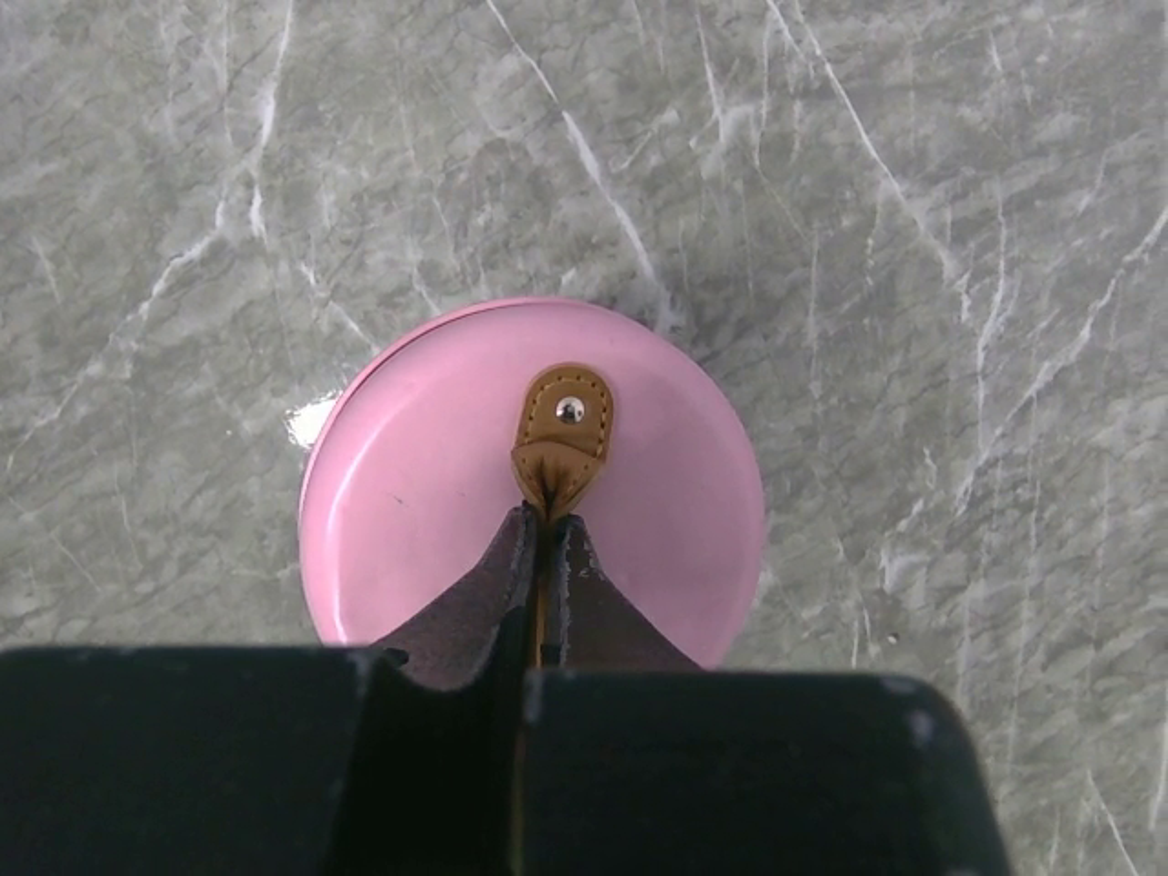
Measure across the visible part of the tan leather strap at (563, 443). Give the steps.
Physical size ~ 1.9 cm
Endpoints: (516, 432), (607, 454)
Size in pixels = sqrt((607 - 516)**2 + (454 - 432)**2) = 94 px
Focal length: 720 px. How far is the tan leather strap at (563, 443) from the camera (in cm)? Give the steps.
Depth = focal length * physical size / size in pixels = 720 * 1.9 / 94 = 14.6 cm
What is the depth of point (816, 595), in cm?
33.9
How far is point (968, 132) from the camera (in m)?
0.308
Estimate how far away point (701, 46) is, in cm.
30.1
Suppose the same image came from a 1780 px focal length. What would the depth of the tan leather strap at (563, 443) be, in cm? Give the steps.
Depth = focal length * physical size / size in pixels = 1780 * 1.9 / 94 = 36.0 cm
